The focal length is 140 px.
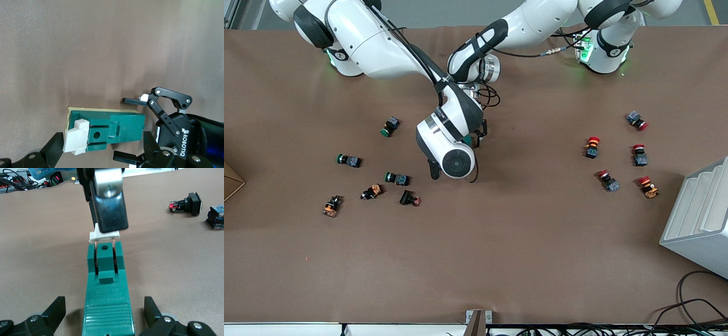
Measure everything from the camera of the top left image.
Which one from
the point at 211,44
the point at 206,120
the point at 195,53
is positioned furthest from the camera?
the point at 211,44

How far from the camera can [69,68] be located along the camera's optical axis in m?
0.189

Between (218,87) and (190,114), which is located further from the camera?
(218,87)

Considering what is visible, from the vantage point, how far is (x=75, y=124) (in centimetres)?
15.7

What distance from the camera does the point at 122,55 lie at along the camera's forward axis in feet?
0.742

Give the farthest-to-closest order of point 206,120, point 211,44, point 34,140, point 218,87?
point 218,87 > point 211,44 > point 206,120 > point 34,140

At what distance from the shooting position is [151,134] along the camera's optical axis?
0.137 m

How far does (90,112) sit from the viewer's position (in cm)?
18.9

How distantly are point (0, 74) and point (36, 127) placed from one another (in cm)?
7.9

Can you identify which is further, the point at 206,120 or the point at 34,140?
the point at 206,120

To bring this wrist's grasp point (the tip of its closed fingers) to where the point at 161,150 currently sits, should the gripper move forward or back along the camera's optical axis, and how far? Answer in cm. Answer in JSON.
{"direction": "back", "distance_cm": 5.4}

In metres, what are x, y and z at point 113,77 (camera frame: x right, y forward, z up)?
(0.000, 0.222, 0.012)

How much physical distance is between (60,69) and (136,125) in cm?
14.4

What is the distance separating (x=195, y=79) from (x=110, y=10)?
258 mm

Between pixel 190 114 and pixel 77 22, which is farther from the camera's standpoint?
pixel 190 114

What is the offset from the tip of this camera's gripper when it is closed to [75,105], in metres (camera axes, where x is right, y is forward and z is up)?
(-0.045, 0.035, 0.029)

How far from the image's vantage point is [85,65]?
7.83 inches

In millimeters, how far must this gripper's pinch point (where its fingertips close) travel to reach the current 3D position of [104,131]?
9

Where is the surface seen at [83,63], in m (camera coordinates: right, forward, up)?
(-0.043, 0.197, 0.031)

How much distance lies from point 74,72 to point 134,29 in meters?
0.127

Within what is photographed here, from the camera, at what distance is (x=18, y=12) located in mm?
156

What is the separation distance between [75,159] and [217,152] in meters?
0.199

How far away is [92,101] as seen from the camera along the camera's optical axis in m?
0.210

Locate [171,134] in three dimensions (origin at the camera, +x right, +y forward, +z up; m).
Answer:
(0.089, 0.204, -0.075)

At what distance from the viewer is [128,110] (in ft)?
0.779

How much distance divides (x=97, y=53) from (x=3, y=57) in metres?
0.115

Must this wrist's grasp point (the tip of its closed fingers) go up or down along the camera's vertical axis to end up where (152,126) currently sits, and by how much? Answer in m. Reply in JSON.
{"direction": "down", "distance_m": 0.027}
